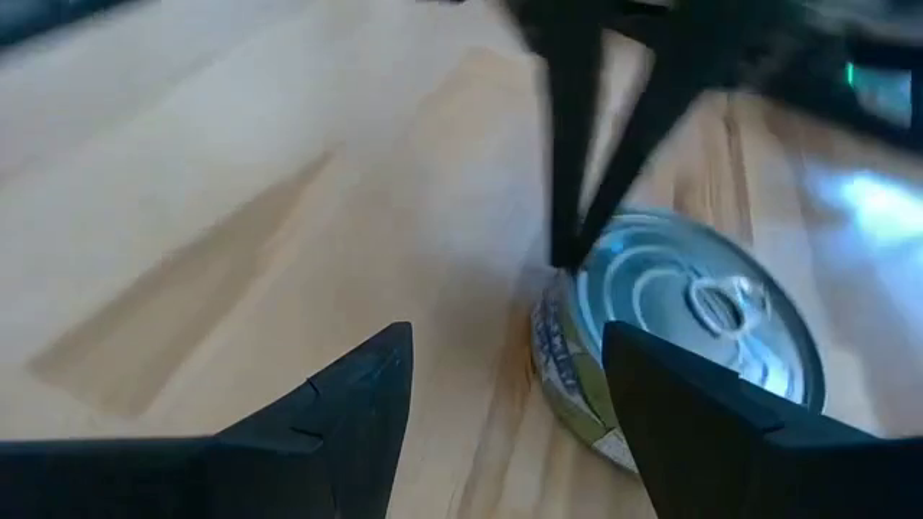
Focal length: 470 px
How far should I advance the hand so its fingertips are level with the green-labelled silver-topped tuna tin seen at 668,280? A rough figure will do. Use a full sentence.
Along the tool axis, the green-labelled silver-topped tuna tin seen at 668,280 sits beyond the tool tip by 5 centimeters.
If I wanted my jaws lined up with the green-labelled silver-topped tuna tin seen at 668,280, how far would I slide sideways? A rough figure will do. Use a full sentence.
Compared with the fingertips, the green-labelled silver-topped tuna tin seen at 668,280 sits off to the side by 5 centimeters to the right.
